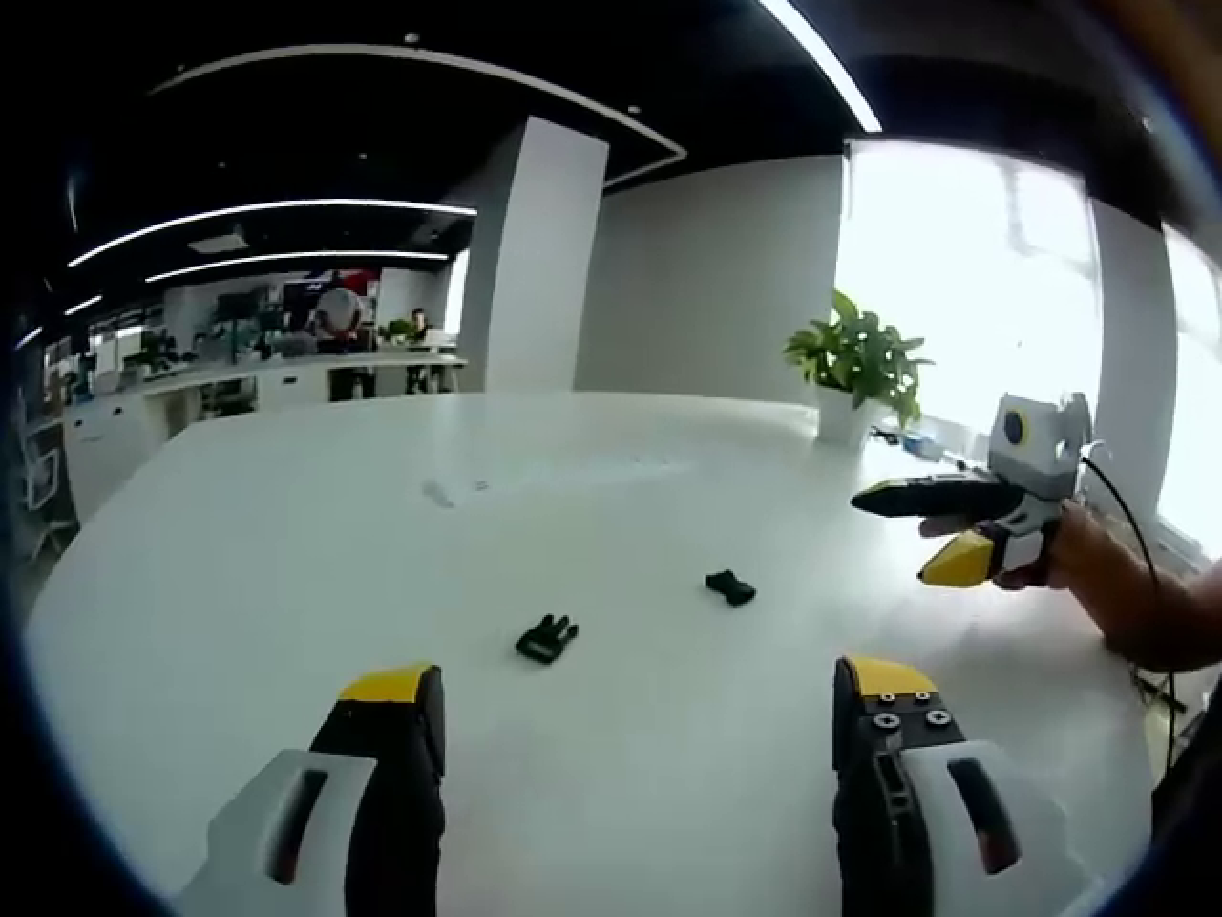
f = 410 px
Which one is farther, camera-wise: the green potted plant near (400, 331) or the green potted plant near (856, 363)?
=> the green potted plant near (400, 331)
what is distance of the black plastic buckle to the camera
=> about 17.5 cm
